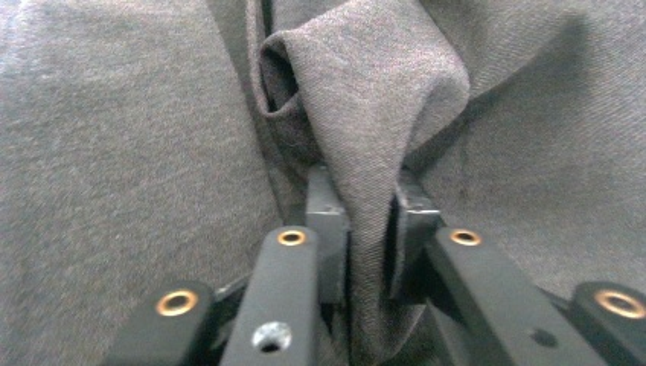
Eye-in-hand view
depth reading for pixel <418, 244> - 8.1 centimeters
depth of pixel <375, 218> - 8.5 centimeters
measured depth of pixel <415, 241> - 8.1 centimeters
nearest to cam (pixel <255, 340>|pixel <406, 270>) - pixel <255, 340>
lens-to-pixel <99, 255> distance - 9.4 centimeters
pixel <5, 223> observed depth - 8.9 centimeters
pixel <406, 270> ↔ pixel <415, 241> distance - 0.8 centimeters
